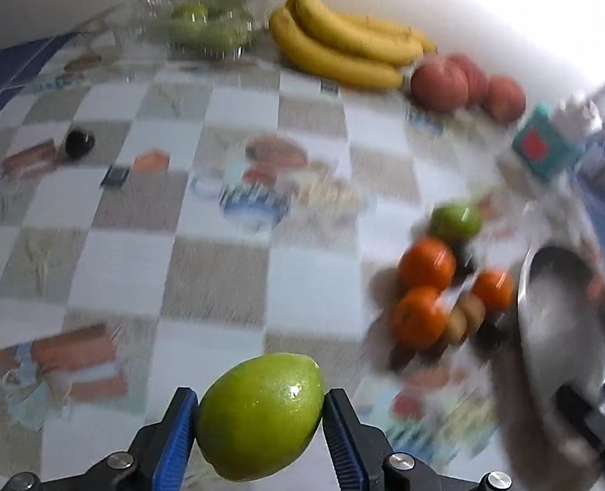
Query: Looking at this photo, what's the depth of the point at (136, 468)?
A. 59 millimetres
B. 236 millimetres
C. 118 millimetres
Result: A. 59 millimetres
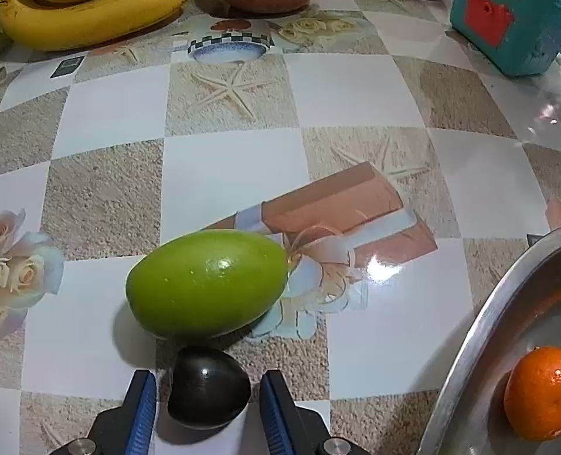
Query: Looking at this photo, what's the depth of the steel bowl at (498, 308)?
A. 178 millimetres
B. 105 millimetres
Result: B. 105 millimetres
